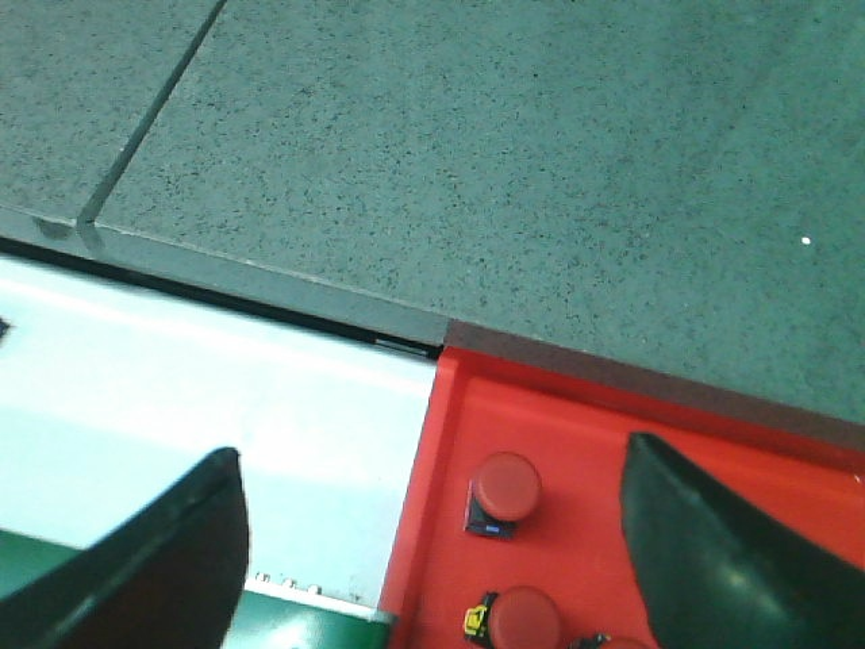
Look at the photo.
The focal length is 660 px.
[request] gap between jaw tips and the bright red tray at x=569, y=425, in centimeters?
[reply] 37.2 centimeters.
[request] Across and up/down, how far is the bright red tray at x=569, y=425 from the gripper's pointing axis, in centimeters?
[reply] Right by 9.5 centimeters; down by 17.2 centimeters.
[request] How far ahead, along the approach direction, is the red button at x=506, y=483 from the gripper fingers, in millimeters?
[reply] 215 millimeters.
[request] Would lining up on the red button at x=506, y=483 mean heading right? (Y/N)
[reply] Y.
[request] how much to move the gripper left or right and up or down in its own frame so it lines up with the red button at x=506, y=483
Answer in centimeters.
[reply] Right by 3.9 centimeters; down by 15.0 centimeters.
